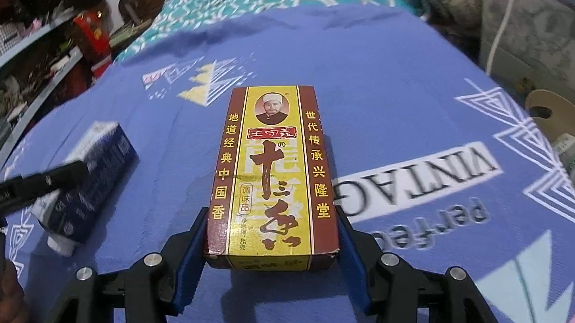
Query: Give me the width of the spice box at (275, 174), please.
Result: 2.2 inches
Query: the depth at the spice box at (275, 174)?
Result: The depth is 4.6 inches.
